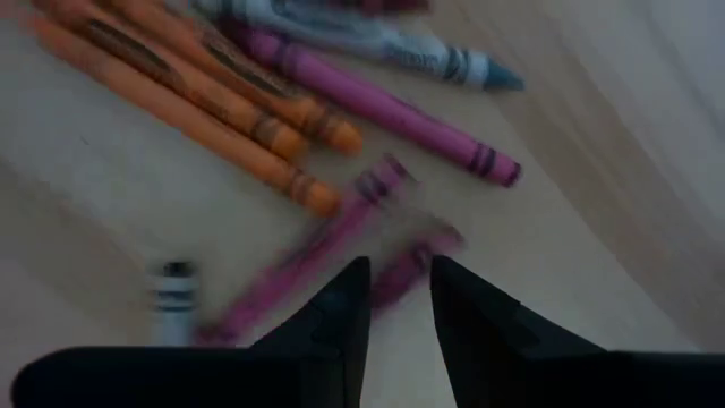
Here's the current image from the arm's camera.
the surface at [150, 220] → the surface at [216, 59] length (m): 0.048
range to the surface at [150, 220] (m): 0.103
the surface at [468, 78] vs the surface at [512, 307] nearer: surface at [512, 307]
